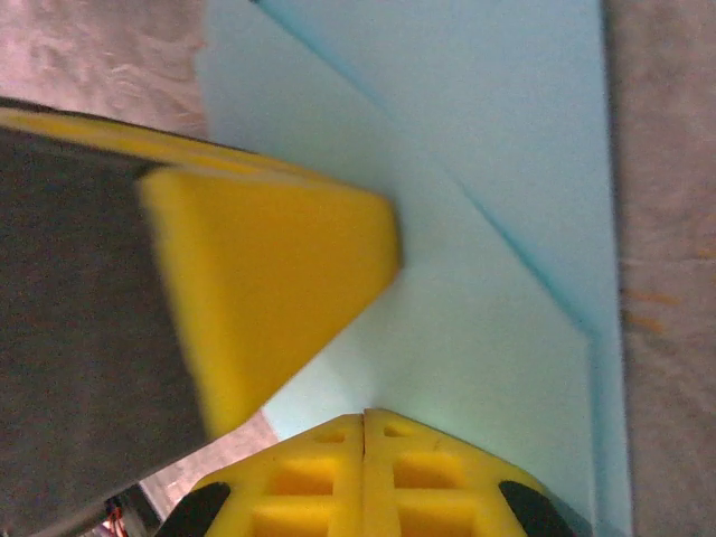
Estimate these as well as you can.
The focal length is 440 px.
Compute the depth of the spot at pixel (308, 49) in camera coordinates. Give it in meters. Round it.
I'd estimate 0.08m.
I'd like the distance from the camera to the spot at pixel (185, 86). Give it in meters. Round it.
0.12m, roughly.
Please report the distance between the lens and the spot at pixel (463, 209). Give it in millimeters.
Close to 66mm.
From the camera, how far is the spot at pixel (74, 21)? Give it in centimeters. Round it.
Roughly 17cm.
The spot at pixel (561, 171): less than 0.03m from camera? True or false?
false
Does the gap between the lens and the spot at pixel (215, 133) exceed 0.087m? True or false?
true
